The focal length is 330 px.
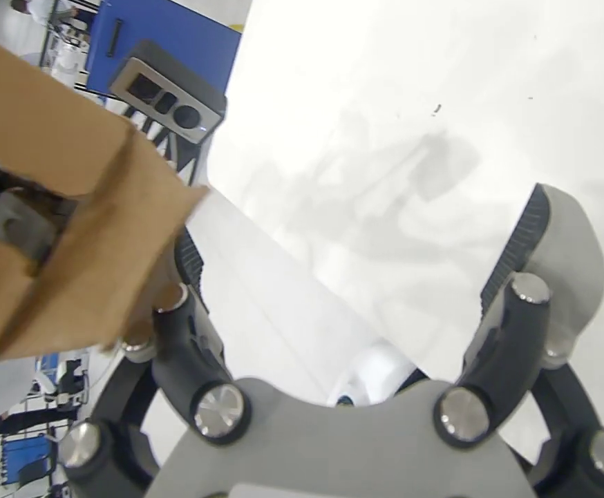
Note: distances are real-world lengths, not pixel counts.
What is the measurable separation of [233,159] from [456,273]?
1.346ft

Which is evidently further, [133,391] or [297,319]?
[297,319]

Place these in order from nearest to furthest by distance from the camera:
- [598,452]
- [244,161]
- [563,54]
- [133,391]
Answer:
[598,452] < [133,391] < [563,54] < [244,161]

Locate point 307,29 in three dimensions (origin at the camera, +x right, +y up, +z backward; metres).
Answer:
(0.010, 0.302, -0.420)

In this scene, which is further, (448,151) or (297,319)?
(297,319)

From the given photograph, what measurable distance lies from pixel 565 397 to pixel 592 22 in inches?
9.68

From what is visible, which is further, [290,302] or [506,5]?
[290,302]

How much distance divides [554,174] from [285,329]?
1.488 meters

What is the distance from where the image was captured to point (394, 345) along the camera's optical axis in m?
0.297

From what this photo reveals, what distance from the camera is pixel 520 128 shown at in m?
0.213

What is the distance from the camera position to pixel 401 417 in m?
0.062

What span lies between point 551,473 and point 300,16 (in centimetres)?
53.1

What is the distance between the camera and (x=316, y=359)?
57.19 inches

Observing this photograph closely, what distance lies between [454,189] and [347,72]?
19.7cm

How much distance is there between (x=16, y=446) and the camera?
373.4 centimetres

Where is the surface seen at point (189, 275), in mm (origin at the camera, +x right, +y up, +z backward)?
(-34, -8, -110)

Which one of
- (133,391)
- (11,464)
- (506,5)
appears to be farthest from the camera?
(11,464)

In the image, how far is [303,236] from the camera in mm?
399

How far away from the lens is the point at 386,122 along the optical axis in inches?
12.07

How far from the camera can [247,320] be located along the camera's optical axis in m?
1.868

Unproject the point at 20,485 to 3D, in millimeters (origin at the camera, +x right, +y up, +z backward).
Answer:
(-2840, -2400, -3739)

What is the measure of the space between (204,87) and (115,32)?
1264 millimetres

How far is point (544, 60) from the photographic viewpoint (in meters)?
0.199
